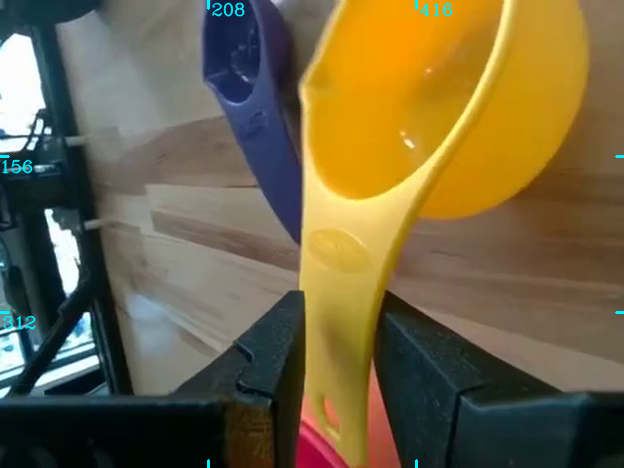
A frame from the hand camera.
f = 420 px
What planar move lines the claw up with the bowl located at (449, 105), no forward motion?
About 34 mm right and 48 mm up.
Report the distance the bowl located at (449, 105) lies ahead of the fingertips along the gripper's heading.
36 mm from the fingertips.
